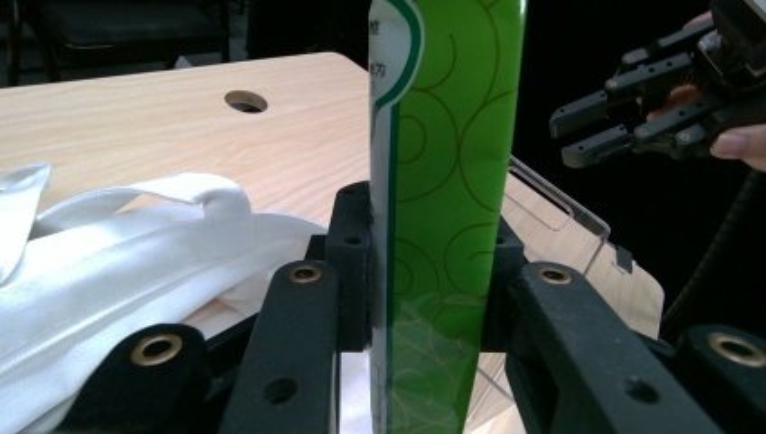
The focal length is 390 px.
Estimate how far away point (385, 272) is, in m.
0.076
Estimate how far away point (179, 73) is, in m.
0.460
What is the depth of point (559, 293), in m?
0.070
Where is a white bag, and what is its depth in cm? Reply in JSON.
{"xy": [111, 272], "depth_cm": 18.5}
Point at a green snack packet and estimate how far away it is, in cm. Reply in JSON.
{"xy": [445, 42], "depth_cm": 6.0}
